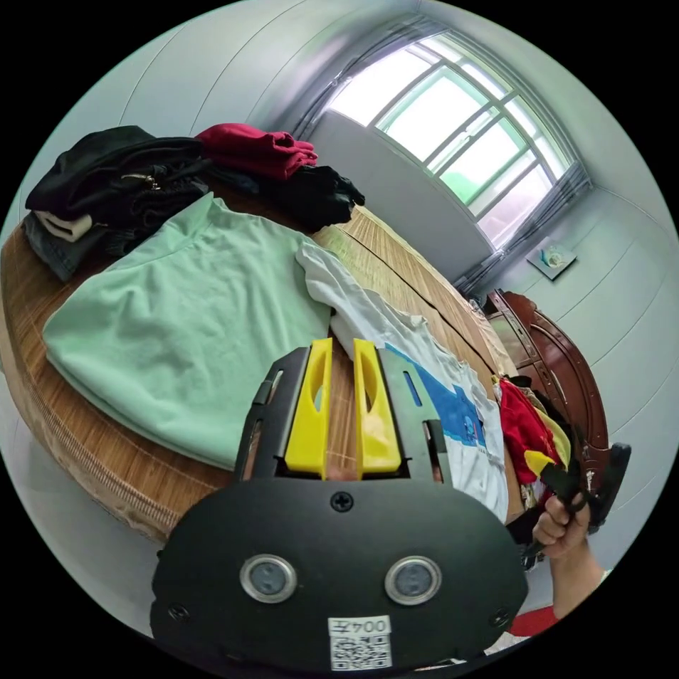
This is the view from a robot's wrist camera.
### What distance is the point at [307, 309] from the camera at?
13.2 inches

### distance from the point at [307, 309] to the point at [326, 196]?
15.3 inches

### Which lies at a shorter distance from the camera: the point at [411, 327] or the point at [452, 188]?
the point at [411, 327]

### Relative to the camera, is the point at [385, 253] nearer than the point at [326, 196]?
nope

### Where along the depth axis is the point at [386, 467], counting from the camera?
2.3 inches

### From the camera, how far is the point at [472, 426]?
17.7 inches

